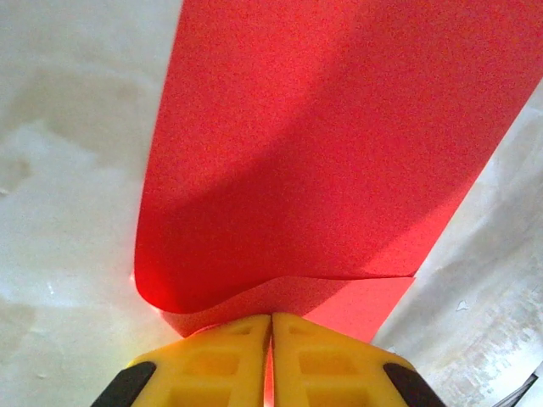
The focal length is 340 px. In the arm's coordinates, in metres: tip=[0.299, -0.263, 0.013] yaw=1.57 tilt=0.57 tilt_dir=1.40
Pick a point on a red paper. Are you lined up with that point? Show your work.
Red paper: pixel (327, 131)
Where the gripper would land: (268, 327)
Offset right in the image ≈ 0.014 m
Offset up in the image ≈ 0.054 m
Image right, in the arm's axes = (cos(yaw), sin(yaw)) = (cos(1.57), sin(1.57)) = (0.001, 1.000)
Image up, in the arm's axes = (-sin(yaw), cos(yaw)) = (-1.000, 0.001)
Move = offset right × image right + offset up × image up = 0.014 × (0.001, 1.000) + 0.054 × (-1.000, 0.001) = (-0.054, 0.014) m
Target = tip + move = (0.299, -0.263) + (-0.054, 0.014) = (0.245, -0.249) m
Distance to move = √((-0.054)² + 0.014²) = 0.056 m
Lined up (within 0.02 m)? 0.056 ≥ 0.02, so no
